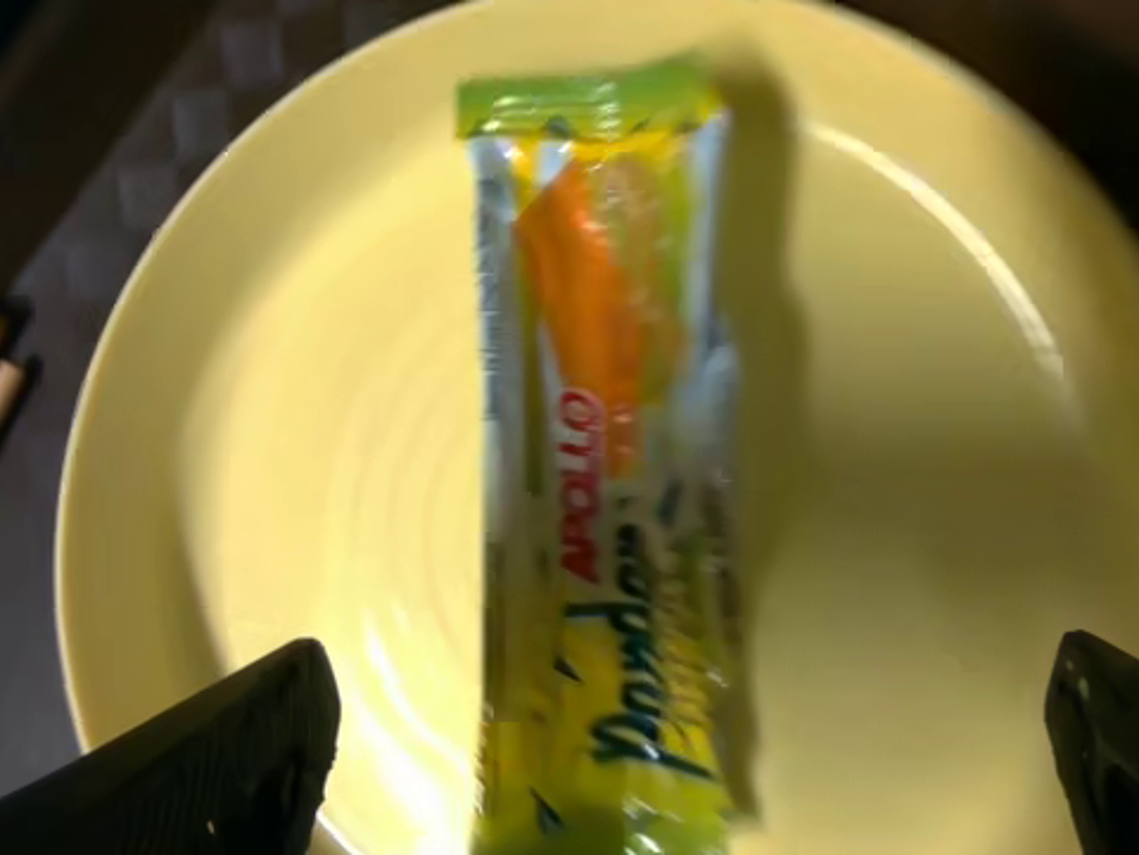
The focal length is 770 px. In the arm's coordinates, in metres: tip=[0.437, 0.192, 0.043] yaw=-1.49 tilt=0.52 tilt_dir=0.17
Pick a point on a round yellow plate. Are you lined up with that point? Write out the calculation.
Round yellow plate: pixel (985, 478)
Going straight down, the gripper lands at: (690, 637)
Offset right in the picture ≈ 0.053 m
Offset up in the picture ≈ 0.029 m
Picture right, in the arm's axes = (cos(yaw), sin(yaw)) = (cos(-1.49), sin(-1.49)) = (0.081, -0.997)
Picture up, in the arm's axes = (-sin(yaw), cos(yaw)) = (0.997, 0.081)
Move = offset right × picture right + offset up × picture up = 0.053 × (0.081, -0.997) + 0.029 × (0.997, 0.081) = (0.033, -0.050) m
Goal = tip + move = (0.437, 0.192) + (0.033, -0.050) = (0.470, 0.142) m
Length of the move = √(0.033² + (-0.050)²) = 0.060 m
Lined up (within 0.02 m)? 0.060 ≥ 0.02, so no
